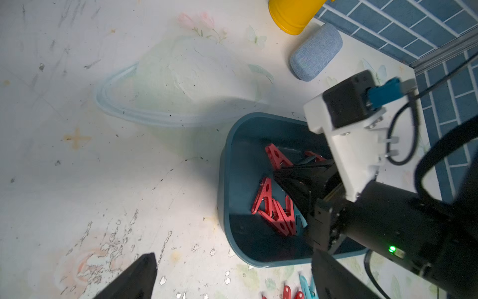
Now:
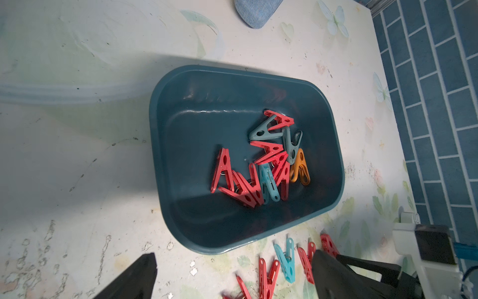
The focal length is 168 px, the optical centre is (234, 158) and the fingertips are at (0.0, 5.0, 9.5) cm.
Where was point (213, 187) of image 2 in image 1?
[254, 209]
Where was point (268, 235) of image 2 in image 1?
[294, 263]
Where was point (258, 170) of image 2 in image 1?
[293, 203]
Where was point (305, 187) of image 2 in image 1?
[334, 229]
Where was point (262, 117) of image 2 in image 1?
[303, 157]
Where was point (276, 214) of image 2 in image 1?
[305, 247]
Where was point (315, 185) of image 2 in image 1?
[344, 231]
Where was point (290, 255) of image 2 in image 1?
[313, 291]
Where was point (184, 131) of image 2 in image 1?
[240, 159]
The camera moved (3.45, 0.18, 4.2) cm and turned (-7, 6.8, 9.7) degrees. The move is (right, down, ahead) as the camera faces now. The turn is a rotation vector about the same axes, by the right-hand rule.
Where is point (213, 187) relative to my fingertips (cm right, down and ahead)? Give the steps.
Match in image 1: (254, 209)
Lens distortion: small
Corrected for the turn = (254, 209) rotated by (7, -6.8, -9.7) degrees = (240, 185)
Disparity in x = 240 − 213 = 27 px
Pixels from centre = 240 − 234 = 6 px
Depth = (focal length × move right − pixels from centre × move ahead) / disparity = (168 × 3.45 − 6 × 4.2) / 27 = (579.6 − 25.2) / 27 = 554.4 / 27 = 20.5 cm
Right of the camera ≈ -2.5 cm
Down from the camera ≈ 3.3 cm
Offset = (right, down, depth) − fingertips = (-2.5, 3.3, 20.5) − (0.0, 5.0, 9.5) = (-2.5, -1.7, 11.0) cm
Between the fingers? no
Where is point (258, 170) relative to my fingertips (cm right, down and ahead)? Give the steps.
Match in image 1: (293, 203)
Lens distortion: small
Corrected for the turn = (293, 203) rotated by (7, -6.8, -9.7) degrees = (275, 172)
Disparity in x = 275 − 258 = 17 px
Pixels from centre = 275 − 234 = 41 px
Depth = (focal length × move right − pixels from centre × move ahead) / disparity = (168 × 3.45 − 41 × 4.2) / 17 = (579.6 − 172.2) / 17 = 407.4 / 17 = 24.0 cm
Right of the camera = (x − centre x) × depth / focal length = (258 − 234) × 24.0 / 168 = 3.4 cm
Down from the camera = (y − centre y) × depth / focal length = (170 − 158) × 24.0 / 168 = 1.7 cm
Offset = (right, down, depth) − fingertips = (3.4, 1.7, 24.0) − (0.0, 5.0, 9.5) = (3.4, -3.3, 14.5) cm
Between the fingers? no
